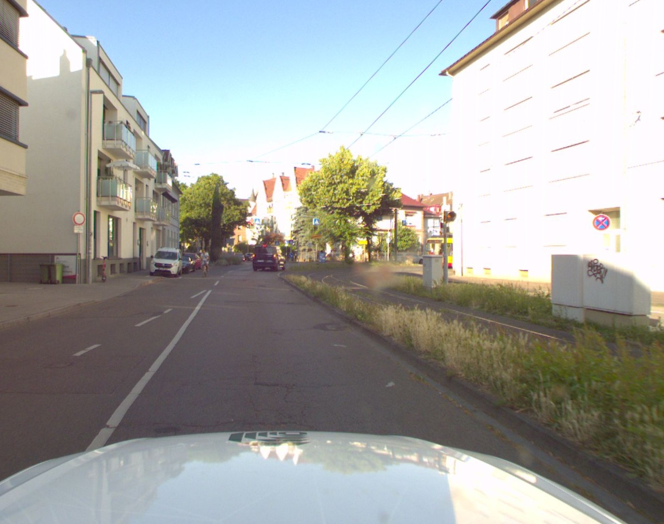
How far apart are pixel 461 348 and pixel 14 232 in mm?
22102

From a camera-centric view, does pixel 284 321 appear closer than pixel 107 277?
Yes

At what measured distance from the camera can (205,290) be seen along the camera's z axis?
18.8m

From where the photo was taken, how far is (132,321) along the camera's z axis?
10559mm

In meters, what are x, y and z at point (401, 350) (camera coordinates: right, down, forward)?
(0.95, 1.28, 7.30)

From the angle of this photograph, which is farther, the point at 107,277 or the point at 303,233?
the point at 303,233

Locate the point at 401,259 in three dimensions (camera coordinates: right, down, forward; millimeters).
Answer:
(8139, -424, 61802)

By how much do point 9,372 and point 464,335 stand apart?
20.0 feet

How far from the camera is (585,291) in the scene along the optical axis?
1050cm

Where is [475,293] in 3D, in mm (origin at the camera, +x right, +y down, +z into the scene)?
(4017, 882, 14736)

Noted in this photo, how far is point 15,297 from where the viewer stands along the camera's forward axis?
14119 mm

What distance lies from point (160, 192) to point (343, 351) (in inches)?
1455

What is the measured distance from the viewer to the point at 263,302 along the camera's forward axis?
14.8 meters

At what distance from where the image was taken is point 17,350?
23.4 ft

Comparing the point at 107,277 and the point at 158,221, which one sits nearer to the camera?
the point at 107,277

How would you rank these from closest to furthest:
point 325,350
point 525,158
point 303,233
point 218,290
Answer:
point 325,350 → point 218,290 → point 525,158 → point 303,233

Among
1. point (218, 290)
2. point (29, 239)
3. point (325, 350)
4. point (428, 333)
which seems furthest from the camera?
point (29, 239)

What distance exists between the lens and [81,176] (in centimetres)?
2001

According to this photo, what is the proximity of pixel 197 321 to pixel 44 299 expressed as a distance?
6697mm

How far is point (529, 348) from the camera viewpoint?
16.9 feet

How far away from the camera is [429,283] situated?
1799cm

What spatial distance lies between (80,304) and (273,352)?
871cm

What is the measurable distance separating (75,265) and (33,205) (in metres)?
3.71
